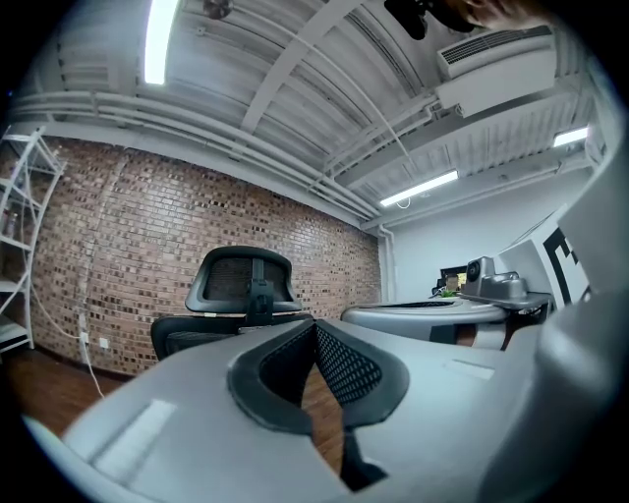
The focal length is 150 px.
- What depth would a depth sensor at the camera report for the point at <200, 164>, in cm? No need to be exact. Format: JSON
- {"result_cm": 135}
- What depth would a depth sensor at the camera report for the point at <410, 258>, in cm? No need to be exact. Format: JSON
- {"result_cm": 289}
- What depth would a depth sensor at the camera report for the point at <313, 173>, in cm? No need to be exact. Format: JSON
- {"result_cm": 185}
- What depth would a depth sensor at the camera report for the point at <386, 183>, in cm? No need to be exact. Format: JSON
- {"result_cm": 255}
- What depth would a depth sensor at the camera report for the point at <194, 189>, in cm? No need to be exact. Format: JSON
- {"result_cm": 129}
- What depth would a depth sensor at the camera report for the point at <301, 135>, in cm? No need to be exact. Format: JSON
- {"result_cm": 167}
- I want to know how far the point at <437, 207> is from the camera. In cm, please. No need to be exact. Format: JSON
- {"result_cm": 227}
